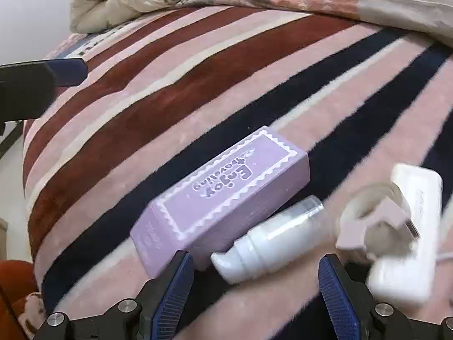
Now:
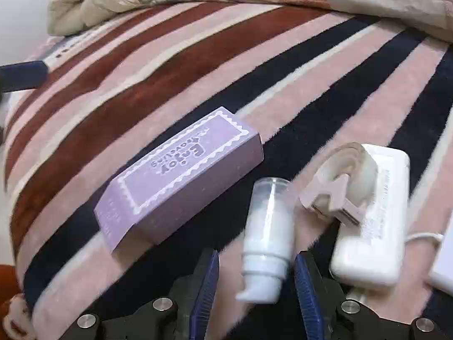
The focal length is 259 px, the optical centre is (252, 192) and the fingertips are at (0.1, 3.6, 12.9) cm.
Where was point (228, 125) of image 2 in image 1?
[275, 146]
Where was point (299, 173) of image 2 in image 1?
[336, 189]
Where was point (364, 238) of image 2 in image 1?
[398, 258]
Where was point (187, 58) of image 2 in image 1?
[218, 64]
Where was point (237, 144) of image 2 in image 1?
[286, 165]
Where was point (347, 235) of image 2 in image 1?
[383, 256]
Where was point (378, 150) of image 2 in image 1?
[412, 171]
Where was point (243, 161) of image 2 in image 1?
[291, 182]
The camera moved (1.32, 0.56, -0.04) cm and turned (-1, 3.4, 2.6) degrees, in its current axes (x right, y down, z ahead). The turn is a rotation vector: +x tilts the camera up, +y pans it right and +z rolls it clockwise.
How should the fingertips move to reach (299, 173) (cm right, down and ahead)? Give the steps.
Match in image 1: (336, 189)
Lens distortion: too large to triangulate
Estimated depth ≈ 15.4 cm
Right of the camera = (x - centre x) × depth / focal length = (299 - 252) × 15.4 / 259 = 2.8 cm
Down from the camera = (y - centre y) × depth / focal length = (173 - 192) × 15.4 / 259 = -1.1 cm
From the fingertips = (right, down, depth) - fingertips = (2.8, -1.1, 15.4) - (0.1, 3.6, 12.9) = (2.7, -4.7, 2.5) cm
If I closed now, would that point be between the fingertips? no
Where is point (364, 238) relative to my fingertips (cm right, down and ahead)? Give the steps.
Match in image 1: (398, 258)
Lens distortion: too large to triangulate
Estimated depth ≈ 11.2 cm
Right of the camera ≈ 5.2 cm
Down from the camera ≈ 2.2 cm
From the fingertips = (right, down, depth) - fingertips = (5.2, 2.2, 11.2) - (0.1, 3.6, 12.9) = (5.1, -1.4, -1.7) cm
If I closed now, would that point be between the fingertips? no
